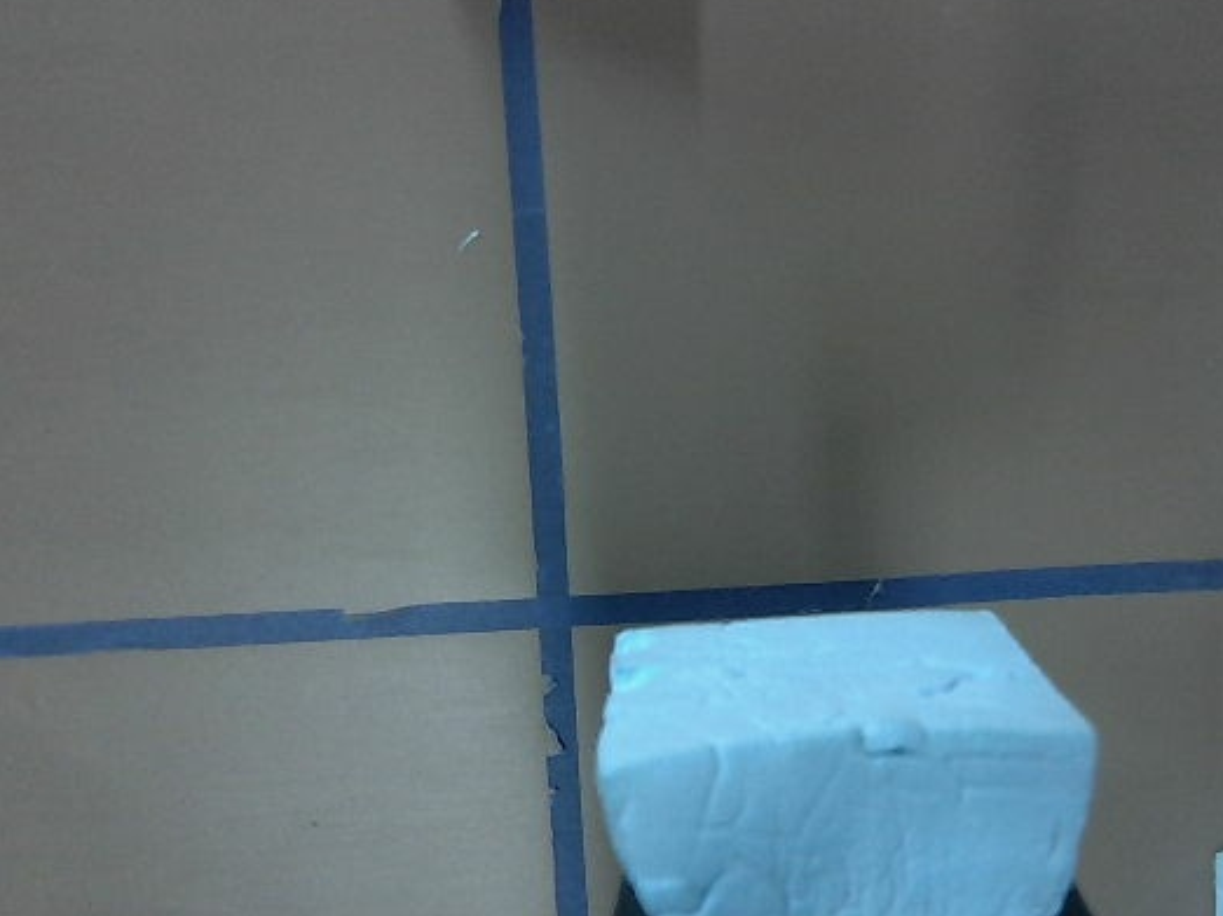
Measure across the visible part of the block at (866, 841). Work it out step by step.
Physical span ≈ 5.9 cm
Edge pixels: (615, 841), (1078, 841)
Span in the image = 1078 − 615 = 463 px
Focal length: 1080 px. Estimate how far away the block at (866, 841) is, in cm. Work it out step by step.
Depth = focal length × physical span / span in the image = 1080 × 5.9 / 463 = 13.8 cm
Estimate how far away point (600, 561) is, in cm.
33.3
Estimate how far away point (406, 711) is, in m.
0.336
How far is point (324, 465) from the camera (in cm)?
32.3
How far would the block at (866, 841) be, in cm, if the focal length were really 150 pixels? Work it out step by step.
Depth = focal length × physical span / span in the image = 150 × 5.9 / 463 = 1.9 cm
